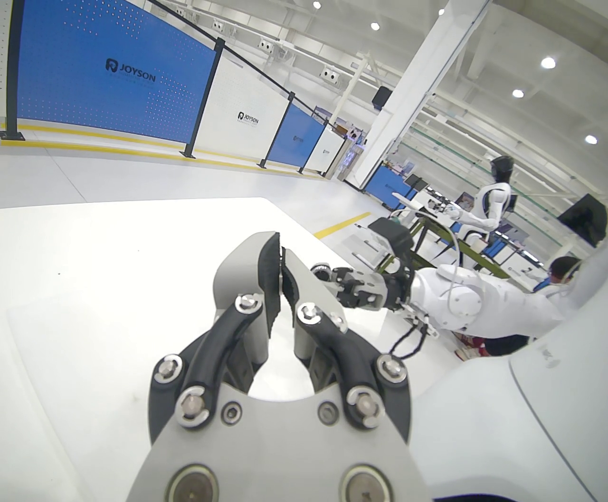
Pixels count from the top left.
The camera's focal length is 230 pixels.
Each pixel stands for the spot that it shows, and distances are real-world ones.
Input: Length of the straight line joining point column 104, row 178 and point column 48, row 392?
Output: 5.7 ft
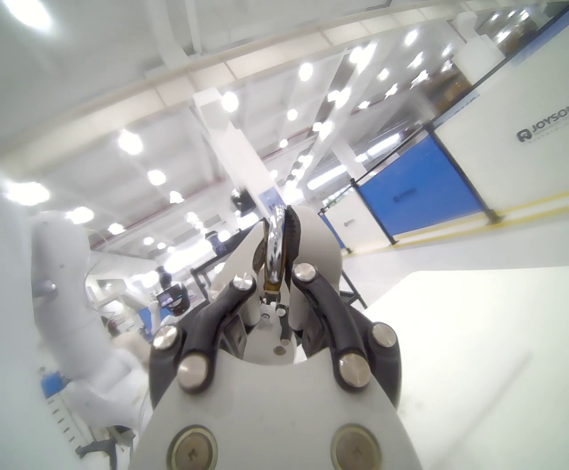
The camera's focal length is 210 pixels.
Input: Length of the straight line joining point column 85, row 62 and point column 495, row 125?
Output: 16.5 ft
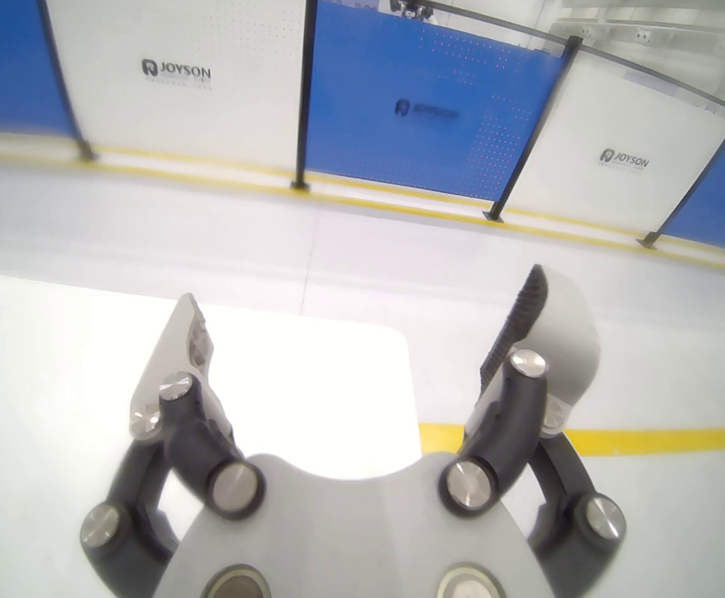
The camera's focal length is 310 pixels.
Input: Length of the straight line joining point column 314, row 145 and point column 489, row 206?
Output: 4.4 ft
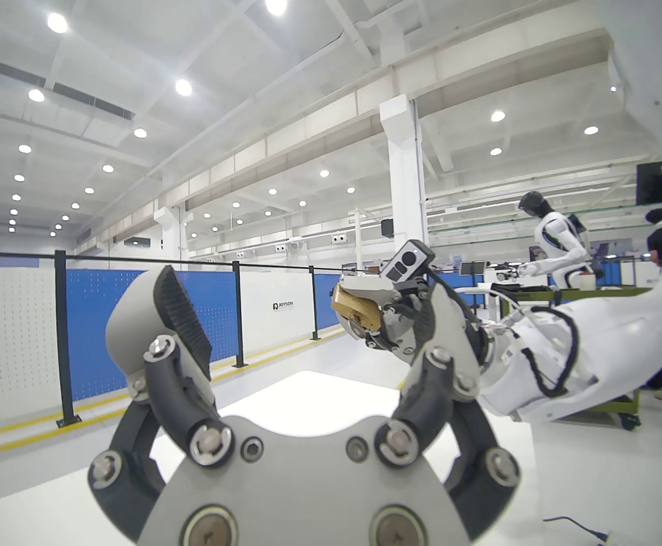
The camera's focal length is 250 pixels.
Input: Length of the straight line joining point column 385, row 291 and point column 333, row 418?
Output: 1.4 ft
